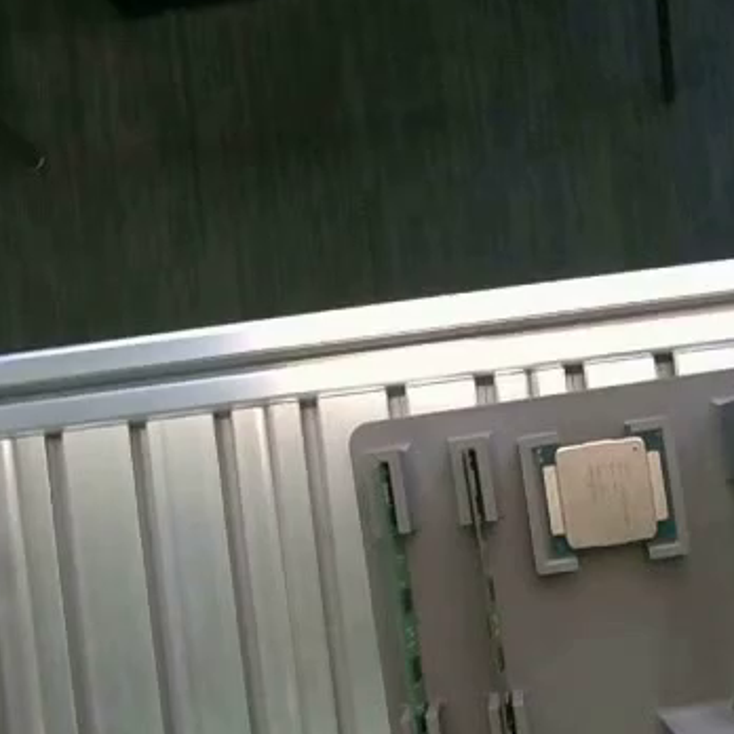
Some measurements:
The square silver processor at column 604, row 486 — how wide is it in reality, in cm? Roughly 4.9 cm.
Report the depth value at the square silver processor at column 604, row 486. Give it in cm. 34.7 cm.
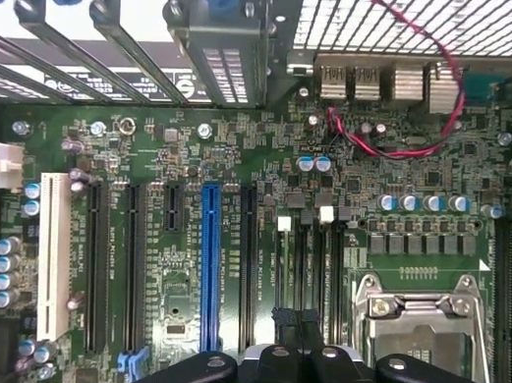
Report the depth value at the motherboard. Give it in cm. 21.3 cm.
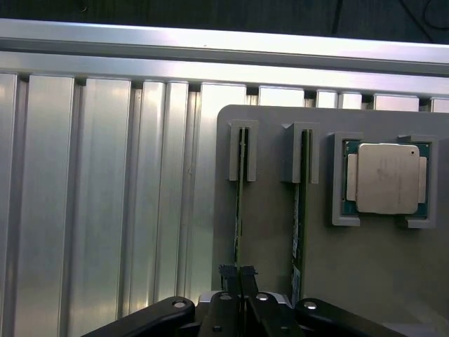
Report the depth value at the square silver processor chip. Give it in cm. 16.7 cm.
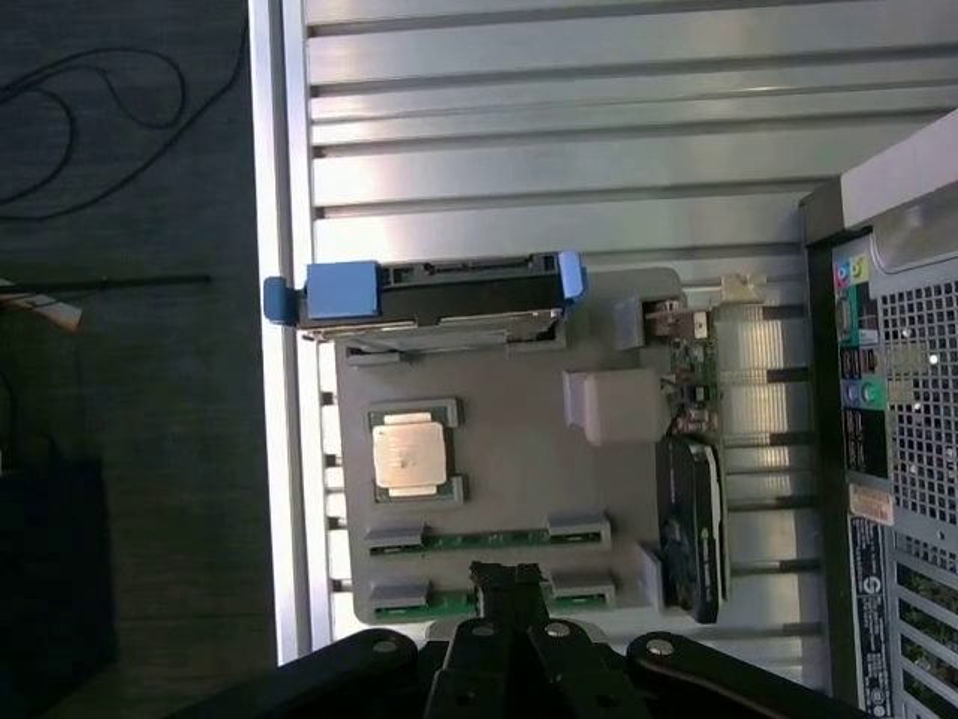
Report the depth value at the square silver processor at column 410, row 441. Give it in cm. 35.4 cm.
